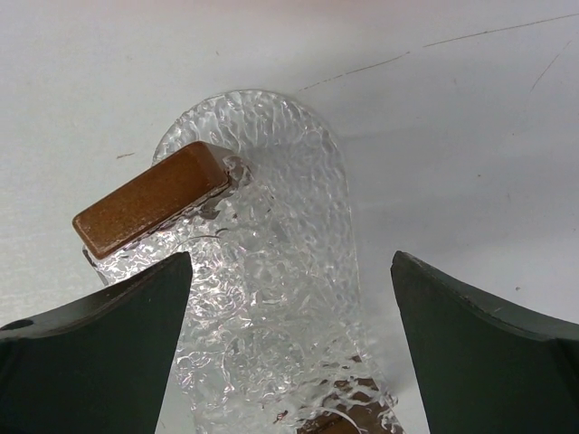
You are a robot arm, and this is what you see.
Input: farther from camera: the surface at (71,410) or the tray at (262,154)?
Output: The tray at (262,154).
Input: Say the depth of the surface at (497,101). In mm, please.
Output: About 205 millimeters.
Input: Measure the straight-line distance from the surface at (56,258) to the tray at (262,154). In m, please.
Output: About 0.143 meters.
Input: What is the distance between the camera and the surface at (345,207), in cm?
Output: About 21.3 centimeters.
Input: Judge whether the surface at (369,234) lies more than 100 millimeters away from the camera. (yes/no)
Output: Yes.
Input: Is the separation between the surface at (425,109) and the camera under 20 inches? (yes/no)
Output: Yes.
